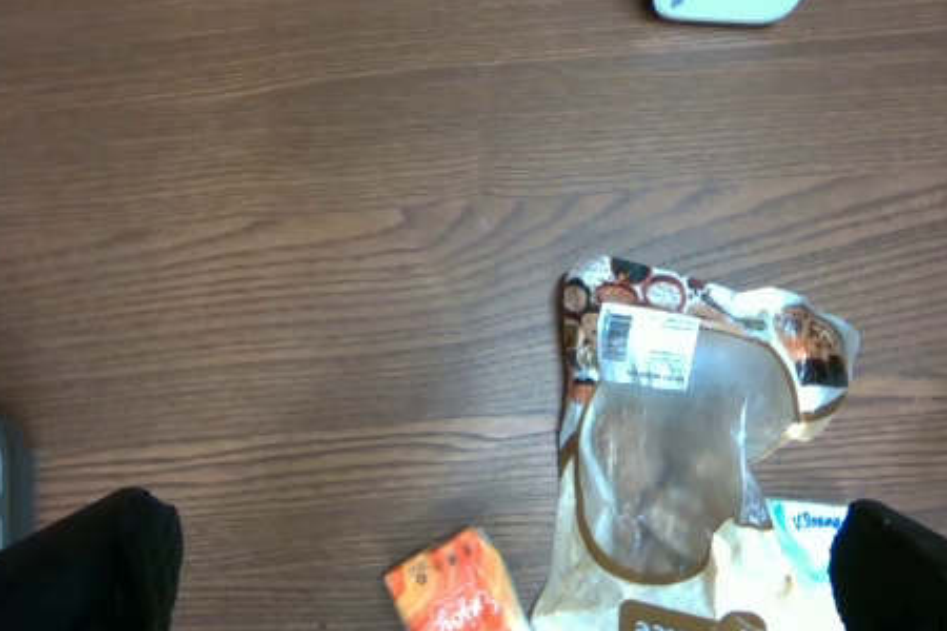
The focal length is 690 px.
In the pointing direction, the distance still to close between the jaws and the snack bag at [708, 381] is 19.2 cm.
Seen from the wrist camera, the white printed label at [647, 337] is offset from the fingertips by 7.1 cm to the right.
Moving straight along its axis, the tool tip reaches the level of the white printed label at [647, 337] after 21.2 cm.
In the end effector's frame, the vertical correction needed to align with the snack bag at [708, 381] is 10.3 cm down.
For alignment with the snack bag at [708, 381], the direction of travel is right.
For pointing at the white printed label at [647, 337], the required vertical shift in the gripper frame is down.
